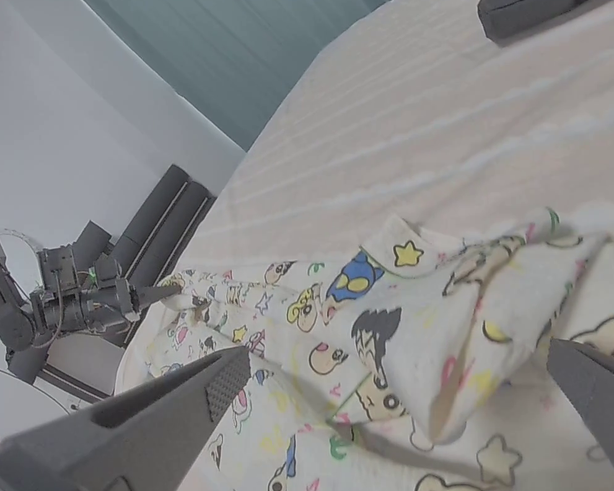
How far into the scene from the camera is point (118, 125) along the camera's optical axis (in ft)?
6.618

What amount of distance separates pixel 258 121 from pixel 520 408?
2382 mm

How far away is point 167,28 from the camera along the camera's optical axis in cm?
174.9

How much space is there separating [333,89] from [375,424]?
27.51 inches

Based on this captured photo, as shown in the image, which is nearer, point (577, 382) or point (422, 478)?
point (577, 382)

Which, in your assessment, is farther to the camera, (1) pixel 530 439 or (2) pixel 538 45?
(2) pixel 538 45

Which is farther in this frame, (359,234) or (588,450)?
(359,234)

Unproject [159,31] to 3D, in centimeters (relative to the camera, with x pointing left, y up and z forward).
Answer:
(105.0, 132.4, 179.0)

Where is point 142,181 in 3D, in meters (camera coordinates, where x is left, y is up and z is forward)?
(1.163, 0.399, 2.158)

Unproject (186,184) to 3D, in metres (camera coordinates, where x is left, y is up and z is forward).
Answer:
(0.877, 0.410, 2.271)

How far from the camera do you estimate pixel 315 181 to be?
447mm

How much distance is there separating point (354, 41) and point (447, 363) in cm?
105.4

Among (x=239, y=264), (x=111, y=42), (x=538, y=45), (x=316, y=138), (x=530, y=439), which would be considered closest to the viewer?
(x=530, y=439)

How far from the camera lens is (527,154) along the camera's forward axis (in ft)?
0.605

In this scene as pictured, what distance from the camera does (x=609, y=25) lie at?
0.157 metres

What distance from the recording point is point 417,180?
27.4cm

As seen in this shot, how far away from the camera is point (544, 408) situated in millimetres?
114

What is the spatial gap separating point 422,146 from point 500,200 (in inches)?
5.16

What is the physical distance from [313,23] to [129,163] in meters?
1.541

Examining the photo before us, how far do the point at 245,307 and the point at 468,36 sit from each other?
18.37 inches

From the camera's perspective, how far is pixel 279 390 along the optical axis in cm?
22.2

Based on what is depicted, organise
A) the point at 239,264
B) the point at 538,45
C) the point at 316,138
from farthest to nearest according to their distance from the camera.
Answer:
1. the point at 316,138
2. the point at 239,264
3. the point at 538,45

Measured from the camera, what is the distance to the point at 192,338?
42.2cm
